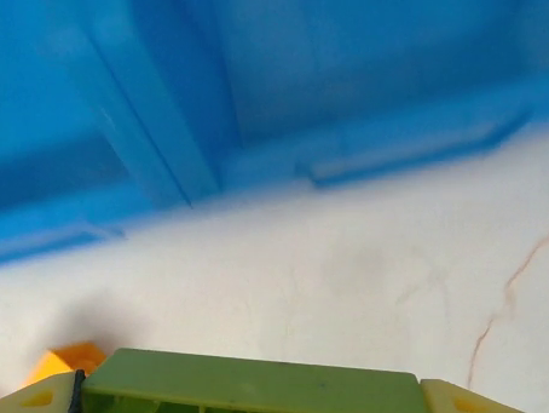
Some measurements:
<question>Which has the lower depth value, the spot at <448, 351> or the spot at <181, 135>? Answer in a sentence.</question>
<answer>The spot at <181, 135> is nearer.</answer>
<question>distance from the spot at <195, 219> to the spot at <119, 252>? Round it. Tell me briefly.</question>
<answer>Somewhere around 0.04 m.</answer>
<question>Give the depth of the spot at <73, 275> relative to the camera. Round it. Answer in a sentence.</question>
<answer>That's 0.23 m.</answer>
